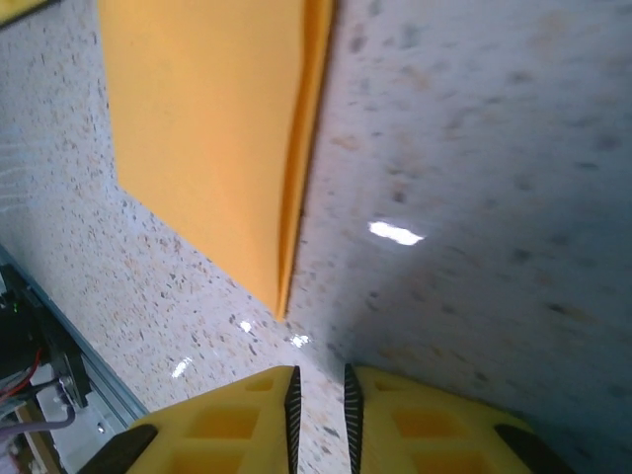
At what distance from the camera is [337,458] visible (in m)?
0.11

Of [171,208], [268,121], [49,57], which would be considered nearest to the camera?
[268,121]

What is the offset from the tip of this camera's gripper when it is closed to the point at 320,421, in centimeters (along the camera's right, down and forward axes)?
(-0.1, 1.6, 1.6)

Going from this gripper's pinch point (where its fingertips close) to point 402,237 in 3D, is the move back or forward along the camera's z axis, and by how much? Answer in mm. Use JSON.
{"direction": "back", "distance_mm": 21}

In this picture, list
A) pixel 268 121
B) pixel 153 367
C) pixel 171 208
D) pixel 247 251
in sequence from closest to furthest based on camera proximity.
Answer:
pixel 268 121, pixel 247 251, pixel 171 208, pixel 153 367

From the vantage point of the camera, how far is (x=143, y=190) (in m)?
0.14

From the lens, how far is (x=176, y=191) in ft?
0.40

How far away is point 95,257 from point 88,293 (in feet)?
0.15

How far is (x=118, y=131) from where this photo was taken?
0.452 feet

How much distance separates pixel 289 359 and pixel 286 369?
0.99 inches

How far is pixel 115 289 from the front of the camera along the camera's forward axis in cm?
19.7

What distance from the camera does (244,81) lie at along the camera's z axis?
0.283 feet

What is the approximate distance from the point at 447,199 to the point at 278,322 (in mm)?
62

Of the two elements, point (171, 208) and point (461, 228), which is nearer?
point (461, 228)

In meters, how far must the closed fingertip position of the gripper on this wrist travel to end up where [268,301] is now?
0.03

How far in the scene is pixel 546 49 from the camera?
0.159 feet

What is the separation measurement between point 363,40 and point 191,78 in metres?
0.05

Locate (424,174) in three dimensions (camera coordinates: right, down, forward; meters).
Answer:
(0.018, -0.011, 0.065)

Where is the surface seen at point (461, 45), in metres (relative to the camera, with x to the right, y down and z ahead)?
(0.021, -0.028, 0.055)

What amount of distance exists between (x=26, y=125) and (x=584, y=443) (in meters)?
0.28

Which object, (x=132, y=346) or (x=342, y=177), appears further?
(x=132, y=346)

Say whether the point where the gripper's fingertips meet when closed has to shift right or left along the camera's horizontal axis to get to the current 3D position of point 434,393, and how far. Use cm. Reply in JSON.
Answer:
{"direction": "right", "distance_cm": 2.1}

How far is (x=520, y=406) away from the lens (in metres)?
0.07

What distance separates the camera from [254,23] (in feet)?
0.26

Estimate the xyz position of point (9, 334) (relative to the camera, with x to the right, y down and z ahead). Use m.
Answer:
(-0.271, 0.082, 0.337)

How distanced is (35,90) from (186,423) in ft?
0.65

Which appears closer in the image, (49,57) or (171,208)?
(171,208)
